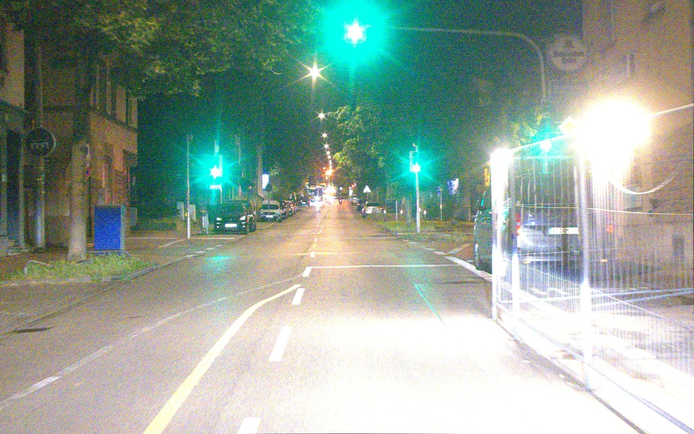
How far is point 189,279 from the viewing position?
2418cm

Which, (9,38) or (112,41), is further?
(9,38)

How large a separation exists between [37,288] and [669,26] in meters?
13.5

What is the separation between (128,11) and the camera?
22576 millimetres

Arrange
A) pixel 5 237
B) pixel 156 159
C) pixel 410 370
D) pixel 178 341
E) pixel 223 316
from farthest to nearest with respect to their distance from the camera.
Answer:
pixel 156 159 > pixel 5 237 > pixel 223 316 > pixel 178 341 > pixel 410 370

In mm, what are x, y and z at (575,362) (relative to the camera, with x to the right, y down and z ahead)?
(2123, 1366, 11381)

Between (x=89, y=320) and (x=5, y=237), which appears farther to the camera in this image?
(x=5, y=237)

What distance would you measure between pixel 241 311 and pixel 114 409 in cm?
772

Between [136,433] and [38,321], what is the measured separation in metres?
9.07

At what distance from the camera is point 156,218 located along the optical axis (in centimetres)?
6569

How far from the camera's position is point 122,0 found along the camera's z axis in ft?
75.0

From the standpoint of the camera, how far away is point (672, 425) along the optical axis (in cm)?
829

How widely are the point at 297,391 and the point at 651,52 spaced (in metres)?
18.9

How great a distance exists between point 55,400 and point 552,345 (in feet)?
17.8

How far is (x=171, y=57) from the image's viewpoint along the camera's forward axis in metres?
27.6

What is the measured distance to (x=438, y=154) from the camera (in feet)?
198

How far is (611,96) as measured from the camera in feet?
101

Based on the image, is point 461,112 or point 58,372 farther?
point 461,112

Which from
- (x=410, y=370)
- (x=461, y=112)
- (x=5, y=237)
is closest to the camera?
(x=410, y=370)

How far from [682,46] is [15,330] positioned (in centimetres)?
1466

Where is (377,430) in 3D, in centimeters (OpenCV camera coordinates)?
(21, 143, 815)

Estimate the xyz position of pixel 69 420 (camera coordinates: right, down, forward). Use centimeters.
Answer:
(-194, 146, 874)

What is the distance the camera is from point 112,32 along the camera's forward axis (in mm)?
22110
